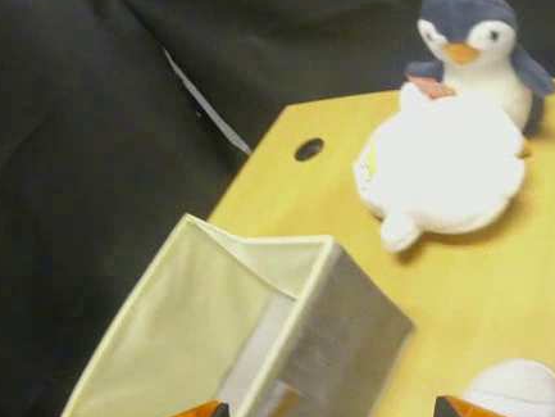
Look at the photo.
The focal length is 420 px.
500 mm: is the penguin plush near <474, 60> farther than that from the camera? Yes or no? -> No
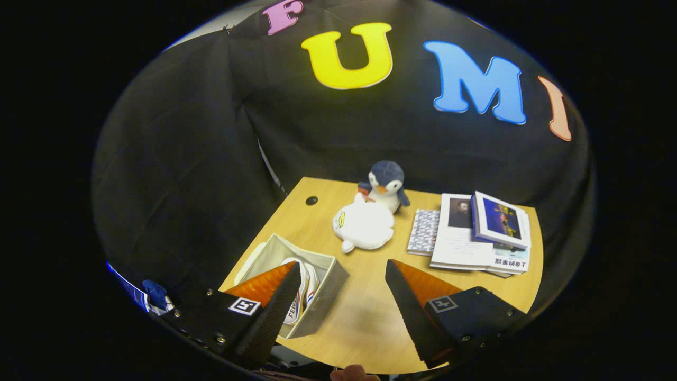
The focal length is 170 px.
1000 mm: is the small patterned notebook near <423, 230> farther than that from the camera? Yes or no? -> No
